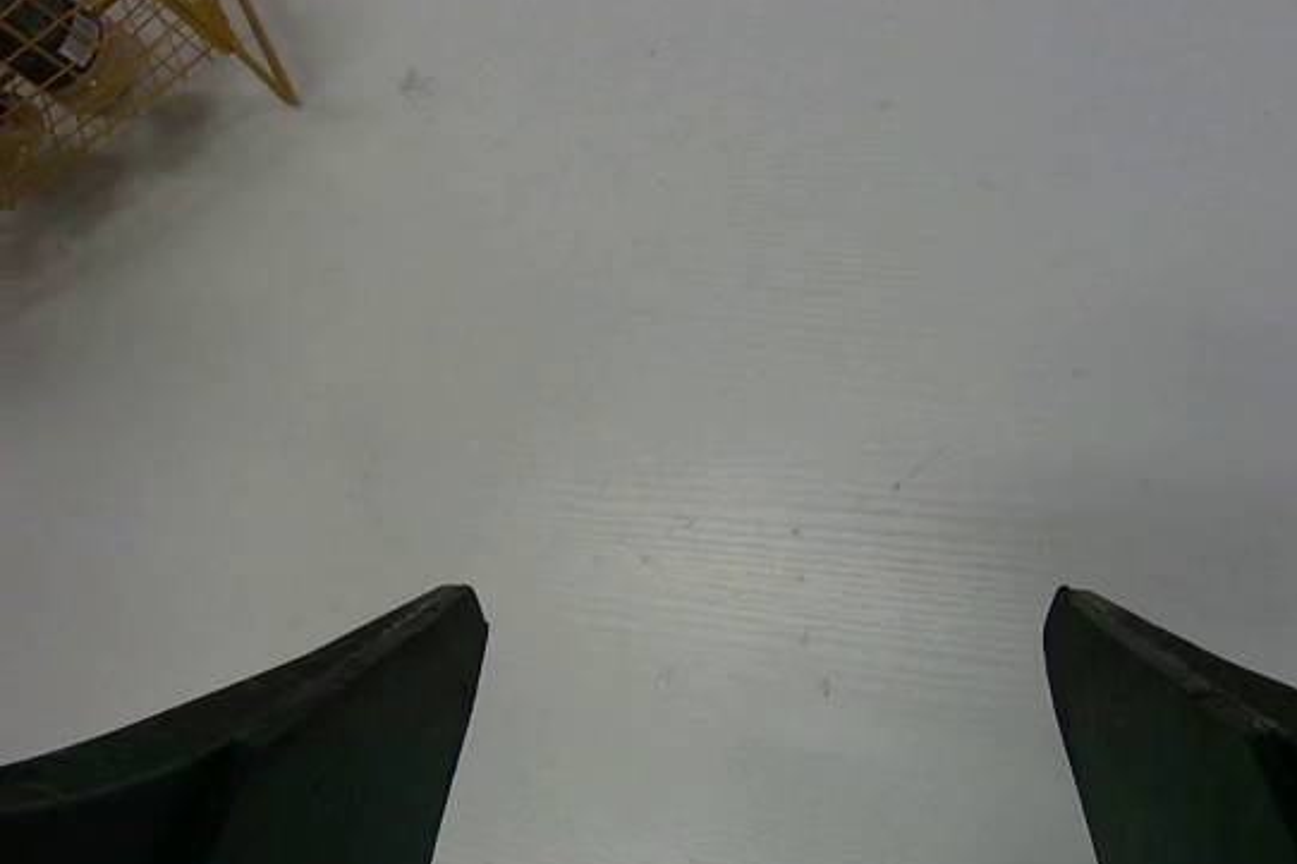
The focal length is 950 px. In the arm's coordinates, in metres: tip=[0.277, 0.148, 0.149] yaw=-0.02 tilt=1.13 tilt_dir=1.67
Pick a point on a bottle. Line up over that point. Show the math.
Bottle: at (61, 46)
Where the gripper would land: (883, 665)
Error right in the picture ≈ -0.303 m
Error up in the picture ≈ 0.236 m
Picture right, in the arm's axes = (cos(yaw), sin(yaw)) = (cos(-0.02), sin(-0.02)) = (1.000, -0.020)
Picture up, in the arm's axes = (-sin(yaw), cos(yaw)) = (0.020, 1.000)
Move = error right × picture right + error up × picture up = -0.303 × (1.000, -0.020) + 0.236 × (0.020, 1.000) = (-0.298, 0.242) m
New position = tip + move = (0.277, 0.148) + (-0.298, 0.242) = (-0.021, 0.390) m
Length of the move = √((-0.298)² + 0.242²) = 0.384 m
Lined up before moving (within 0.02 m)? 0.384 ≥ 0.02, so no
